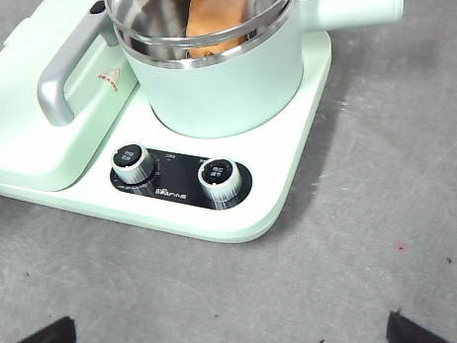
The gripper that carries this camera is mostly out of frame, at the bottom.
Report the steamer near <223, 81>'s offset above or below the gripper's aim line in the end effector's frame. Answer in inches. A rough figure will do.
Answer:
2 in up.
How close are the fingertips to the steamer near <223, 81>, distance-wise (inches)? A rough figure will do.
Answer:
Approx. 11 in.
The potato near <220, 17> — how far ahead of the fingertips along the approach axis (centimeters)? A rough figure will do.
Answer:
Approx. 30 cm.
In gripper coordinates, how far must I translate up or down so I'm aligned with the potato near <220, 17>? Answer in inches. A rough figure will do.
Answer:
4 in up.
